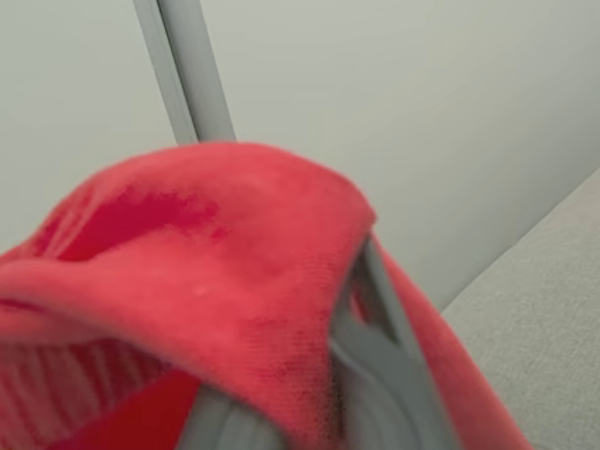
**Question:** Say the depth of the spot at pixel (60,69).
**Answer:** Around 60.8cm

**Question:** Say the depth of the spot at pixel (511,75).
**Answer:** Around 118.8cm

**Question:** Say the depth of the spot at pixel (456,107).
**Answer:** Around 106.9cm

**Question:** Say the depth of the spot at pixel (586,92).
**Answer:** Around 142.6cm

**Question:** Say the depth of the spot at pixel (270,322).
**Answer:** Around 7.8cm

